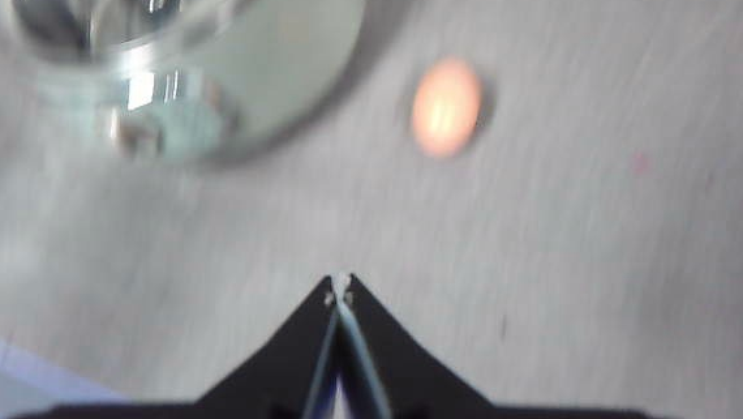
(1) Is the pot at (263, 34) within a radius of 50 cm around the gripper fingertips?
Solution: Yes.
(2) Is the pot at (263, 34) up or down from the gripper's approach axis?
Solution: Up.
